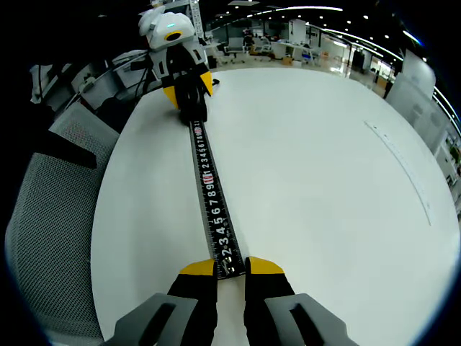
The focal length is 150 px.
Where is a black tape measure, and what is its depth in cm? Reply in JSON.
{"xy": [223, 243], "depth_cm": 12.5}
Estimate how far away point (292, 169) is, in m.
0.17
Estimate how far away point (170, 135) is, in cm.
24.3
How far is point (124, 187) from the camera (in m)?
0.19
